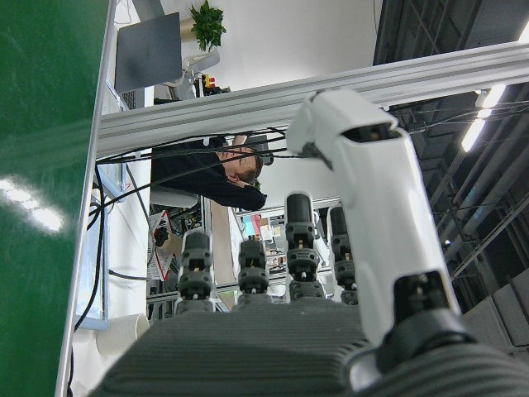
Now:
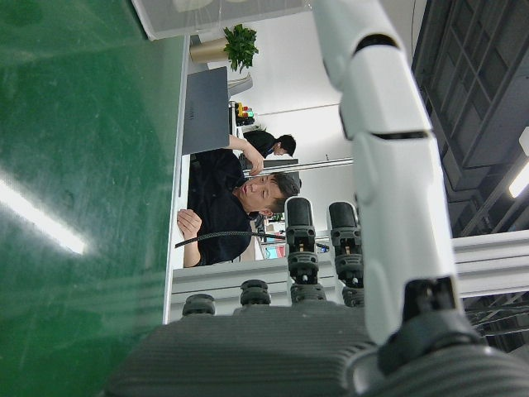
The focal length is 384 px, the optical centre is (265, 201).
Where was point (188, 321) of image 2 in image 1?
on the gripper
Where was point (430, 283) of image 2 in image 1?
on the gripper
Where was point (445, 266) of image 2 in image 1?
on the gripper
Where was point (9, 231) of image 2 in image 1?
out of view
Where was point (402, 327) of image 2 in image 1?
on the gripper
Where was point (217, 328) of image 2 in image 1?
on the gripper
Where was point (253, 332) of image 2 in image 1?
on the gripper
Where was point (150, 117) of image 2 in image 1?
out of view
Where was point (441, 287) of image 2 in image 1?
on the gripper
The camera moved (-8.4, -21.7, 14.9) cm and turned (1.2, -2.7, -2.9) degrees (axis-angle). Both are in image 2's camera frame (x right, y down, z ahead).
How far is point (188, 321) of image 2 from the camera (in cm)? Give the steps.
Match in image 1: it moves with the camera, so can't triangulate
Depth ≈ 11.2 cm
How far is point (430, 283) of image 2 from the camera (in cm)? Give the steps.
Match in image 1: it moves with the camera, so can't triangulate
Depth ≈ 8.3 cm
